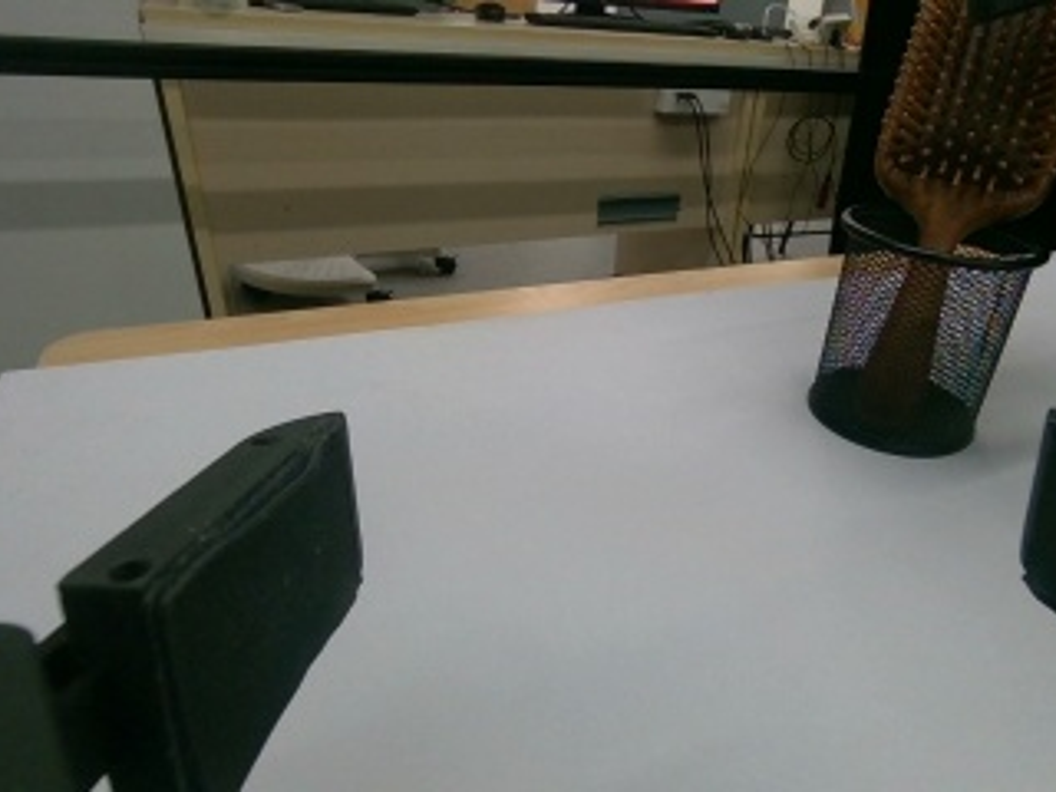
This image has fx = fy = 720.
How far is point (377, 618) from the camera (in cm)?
22.9
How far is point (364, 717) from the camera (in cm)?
19.7
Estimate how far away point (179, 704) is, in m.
0.058
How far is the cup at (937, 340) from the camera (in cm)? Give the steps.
True size ≈ 7.3 cm
Endpoints: (833, 316), (997, 354)
Apparent size = sqrt((997 - 833)^2 + (354 - 316)^2) = 168 px
Depth = focal length * true size / apparent size = 720 * 7.3 / 168 = 31.3 cm
